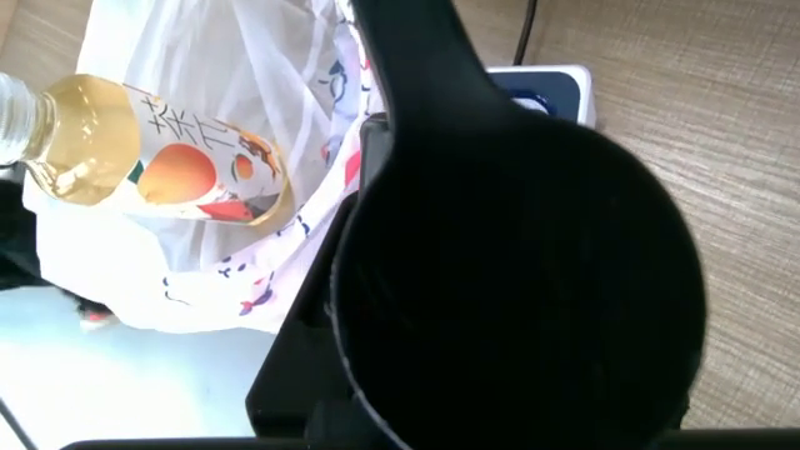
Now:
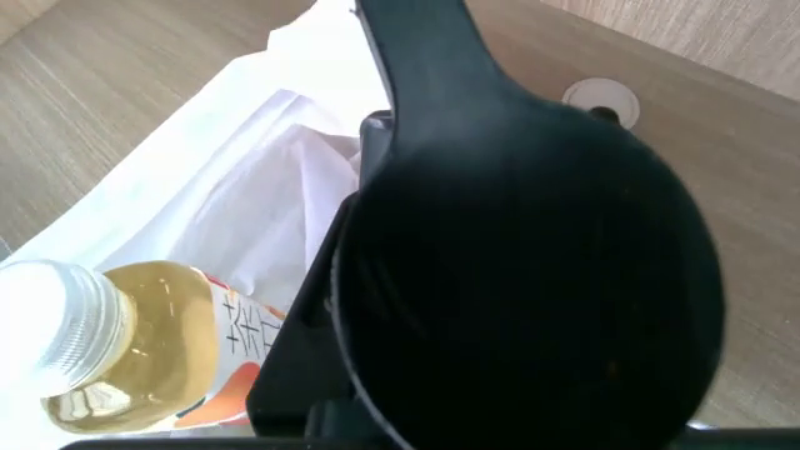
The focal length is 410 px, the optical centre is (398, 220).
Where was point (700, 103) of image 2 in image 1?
out of view
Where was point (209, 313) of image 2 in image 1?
[126, 106]
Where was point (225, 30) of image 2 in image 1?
out of view
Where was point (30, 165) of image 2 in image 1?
hidden
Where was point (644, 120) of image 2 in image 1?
out of view
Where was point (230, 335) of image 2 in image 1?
[154, 121]
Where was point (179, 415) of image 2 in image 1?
[130, 181]
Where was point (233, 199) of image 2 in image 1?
[188, 58]
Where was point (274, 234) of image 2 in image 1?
[234, 80]
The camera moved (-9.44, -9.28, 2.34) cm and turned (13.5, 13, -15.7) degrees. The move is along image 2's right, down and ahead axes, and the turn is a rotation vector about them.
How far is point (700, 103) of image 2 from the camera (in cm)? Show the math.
Match in image 1: out of view, so can't triangulate
Depth ≈ 30.4 cm
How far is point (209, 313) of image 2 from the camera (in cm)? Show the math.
Match in image 1: (126, 106)
Lens distortion: small
With the camera's turn undone = (126, 106) rotated by (-13.5, -13, 15.7) degrees = (28, 103)
Parallax in y = 103 - 313 = -210 px
Pixels from centre = 103 - 220 = -117 px
Depth = (focal length · move down - pixels from centre · move ahead) / parallax = (410 · (-9.28) - (-117) · 2.34) / (-210) = (-3804.8 - (-273.78)) / (-210) = -3531.02 / (-210) = 16.8 cm
